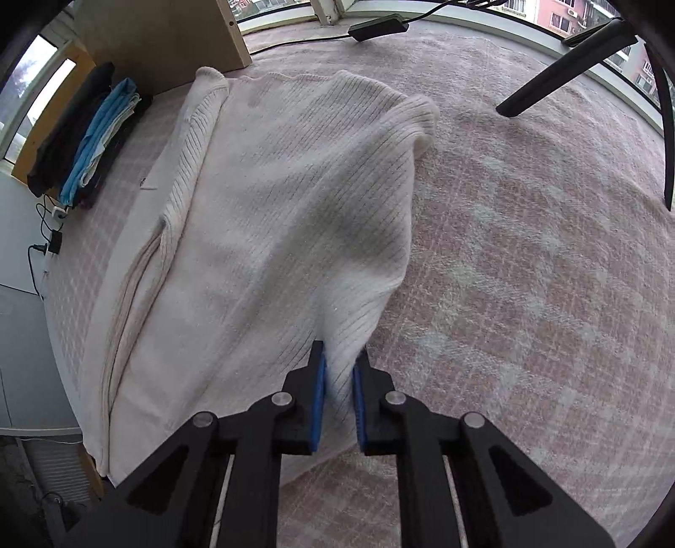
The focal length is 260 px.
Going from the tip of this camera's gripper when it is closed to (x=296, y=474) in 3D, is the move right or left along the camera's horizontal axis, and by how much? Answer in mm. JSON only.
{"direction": "left", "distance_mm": 25}

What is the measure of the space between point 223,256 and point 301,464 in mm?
138

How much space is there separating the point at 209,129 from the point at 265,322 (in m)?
0.20

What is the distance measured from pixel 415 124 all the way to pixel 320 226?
8.3 cm

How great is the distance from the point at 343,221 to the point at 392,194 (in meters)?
0.03

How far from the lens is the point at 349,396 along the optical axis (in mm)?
101

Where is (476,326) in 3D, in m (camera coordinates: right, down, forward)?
(0.071, 0.024, 0.118)

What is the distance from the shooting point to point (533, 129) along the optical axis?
13.0 cm

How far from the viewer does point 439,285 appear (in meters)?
0.13

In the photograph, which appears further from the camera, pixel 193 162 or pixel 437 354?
pixel 193 162

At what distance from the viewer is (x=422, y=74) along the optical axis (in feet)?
0.54

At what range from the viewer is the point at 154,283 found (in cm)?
17.8

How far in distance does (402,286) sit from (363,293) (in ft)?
0.09

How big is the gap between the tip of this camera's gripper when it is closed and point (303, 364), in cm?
2.1

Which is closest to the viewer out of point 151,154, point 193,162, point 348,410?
point 348,410

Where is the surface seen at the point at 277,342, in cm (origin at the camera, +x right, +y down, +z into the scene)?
(-3.3, 3.5, 13.8)

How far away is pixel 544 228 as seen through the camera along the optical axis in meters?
0.12

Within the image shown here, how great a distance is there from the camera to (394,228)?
121 mm

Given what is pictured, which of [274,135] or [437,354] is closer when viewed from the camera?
[437,354]

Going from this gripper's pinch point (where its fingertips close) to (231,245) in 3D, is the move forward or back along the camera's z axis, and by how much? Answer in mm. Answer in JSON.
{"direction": "forward", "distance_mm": 34}

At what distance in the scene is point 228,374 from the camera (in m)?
0.14

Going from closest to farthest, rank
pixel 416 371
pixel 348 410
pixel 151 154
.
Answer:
pixel 348 410
pixel 416 371
pixel 151 154

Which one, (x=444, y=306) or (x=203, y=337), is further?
(x=203, y=337)

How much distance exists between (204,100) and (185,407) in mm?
290

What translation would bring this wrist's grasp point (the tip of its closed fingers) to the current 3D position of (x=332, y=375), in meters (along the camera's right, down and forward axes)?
(-0.003, 0.005, -0.024)

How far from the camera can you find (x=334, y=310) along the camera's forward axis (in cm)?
12.3

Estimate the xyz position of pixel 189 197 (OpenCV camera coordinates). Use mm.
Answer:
(-127, -70, 188)
